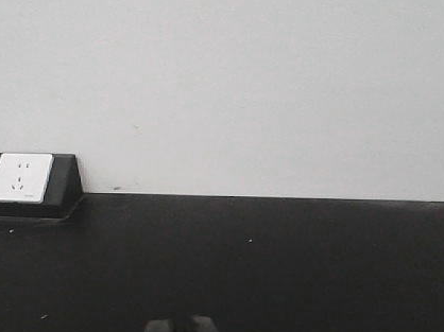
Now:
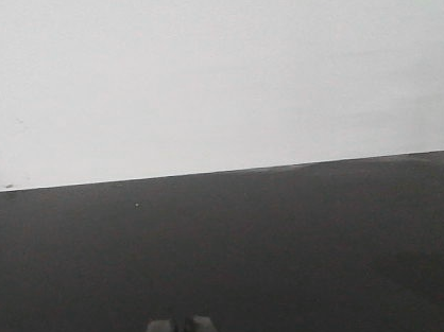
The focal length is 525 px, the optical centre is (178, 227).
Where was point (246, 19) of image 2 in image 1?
[409, 37]
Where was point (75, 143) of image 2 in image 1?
[190, 154]
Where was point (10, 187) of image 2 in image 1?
[118, 189]
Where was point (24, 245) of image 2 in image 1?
[134, 284]
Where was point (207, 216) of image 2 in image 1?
[332, 275]
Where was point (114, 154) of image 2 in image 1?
[229, 168]
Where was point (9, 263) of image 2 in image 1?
[119, 310]
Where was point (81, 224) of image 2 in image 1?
[192, 261]
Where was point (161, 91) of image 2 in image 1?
[293, 109]
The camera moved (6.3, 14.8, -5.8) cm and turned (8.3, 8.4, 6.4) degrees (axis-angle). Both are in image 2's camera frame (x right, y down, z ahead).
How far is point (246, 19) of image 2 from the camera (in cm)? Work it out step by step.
Same point in image 1: (409, 37)
Lens distortion: small
Corrected for the turn = (409, 37) rotated by (-8.3, -8.4, -6.4) degrees = (299, 108)
Shift in y = 108 − 19 = 89 px
Pixels from centre = 108 − 227 = -119 px
Depth = (focal length × move down − pixels from centre × move ahead) / shift = (525 × 14.8 − (-119) × (-5.8)) / 89 = (7770 − 690.2) / 89 = 7079.8 / 89 = 79.5 cm
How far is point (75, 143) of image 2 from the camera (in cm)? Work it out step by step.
Same point in image 1: (190, 154)
Lens distortion: small
Corrected for the turn = (190, 154) rotated by (-8.3, -8.4, -6.4) degrees = (109, 234)
Shift in y = 234 − 143 = 91 px
Pixels from centre = 234 − 227 = 7 px
Depth = (focal length × move down − pixels from centre × move ahead) / shift = (525 × 14.8 − 7 × (-5.8)) / 91 = (7770 − (-40.6)) / 91 = 7810.6 / 91 = 85.8 cm
